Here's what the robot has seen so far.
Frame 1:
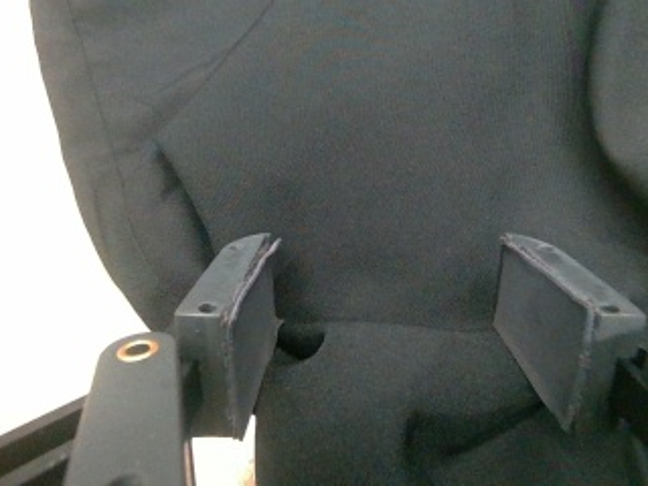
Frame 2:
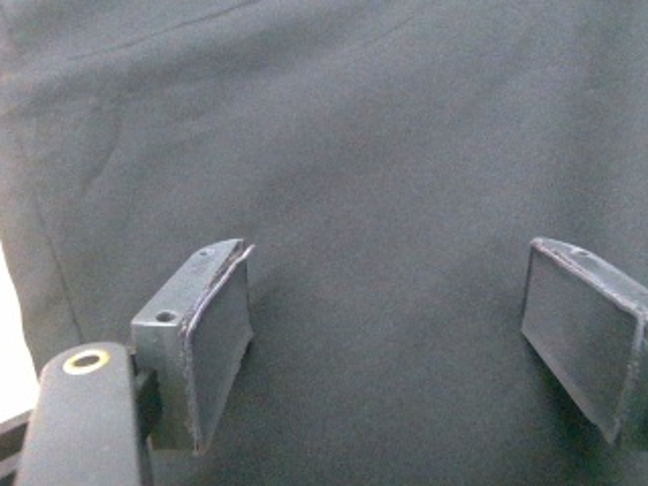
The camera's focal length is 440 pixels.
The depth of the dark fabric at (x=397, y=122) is 14.0 cm.
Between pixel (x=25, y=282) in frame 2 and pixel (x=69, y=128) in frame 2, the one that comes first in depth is pixel (x=25, y=282) in frame 2.
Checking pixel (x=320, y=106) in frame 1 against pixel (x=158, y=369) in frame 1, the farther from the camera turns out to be pixel (x=320, y=106) in frame 1.
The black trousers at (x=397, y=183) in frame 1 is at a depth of 13.0 cm.
